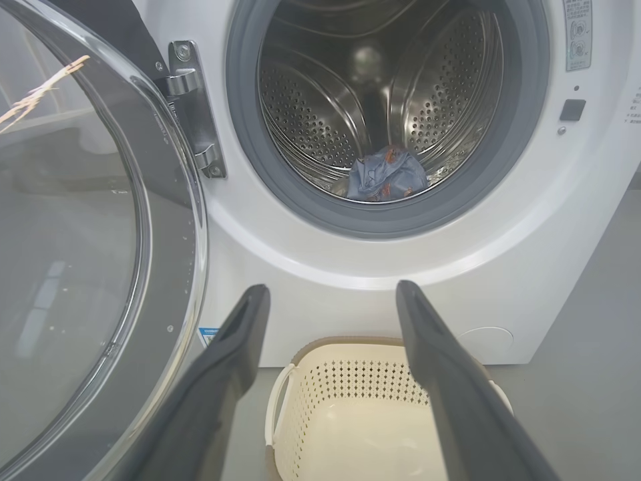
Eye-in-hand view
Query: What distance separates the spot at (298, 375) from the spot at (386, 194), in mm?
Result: 282 mm
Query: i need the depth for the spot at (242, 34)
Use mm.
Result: About 291 mm.
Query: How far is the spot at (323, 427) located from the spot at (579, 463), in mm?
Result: roughly 367 mm
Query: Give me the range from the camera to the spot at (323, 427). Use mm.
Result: 503 mm from the camera.
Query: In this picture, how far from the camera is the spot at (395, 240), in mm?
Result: I'd estimate 422 mm.
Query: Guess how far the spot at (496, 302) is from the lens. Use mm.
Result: 451 mm or so.
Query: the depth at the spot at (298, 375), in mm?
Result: 462 mm from the camera.
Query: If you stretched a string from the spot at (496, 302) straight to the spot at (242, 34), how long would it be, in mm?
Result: 450 mm
